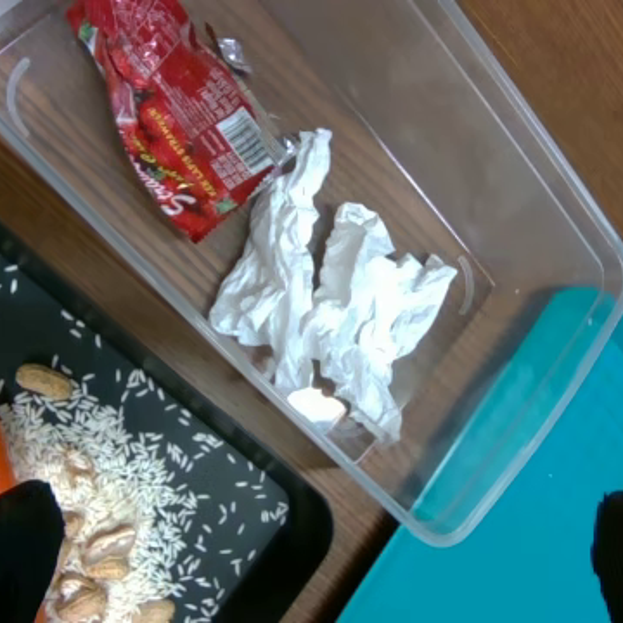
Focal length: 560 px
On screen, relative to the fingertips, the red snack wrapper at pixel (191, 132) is higher.
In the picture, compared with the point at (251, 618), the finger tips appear higher.
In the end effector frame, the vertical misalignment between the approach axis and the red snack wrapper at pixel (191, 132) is 3.0 cm up.
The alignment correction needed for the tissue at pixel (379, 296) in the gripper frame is 2.9 cm right and 6.1 cm down.
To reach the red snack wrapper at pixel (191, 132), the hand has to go left.
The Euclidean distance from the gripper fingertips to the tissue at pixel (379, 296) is 23.3 cm.
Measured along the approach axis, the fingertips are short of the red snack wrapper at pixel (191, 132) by 22.1 cm.
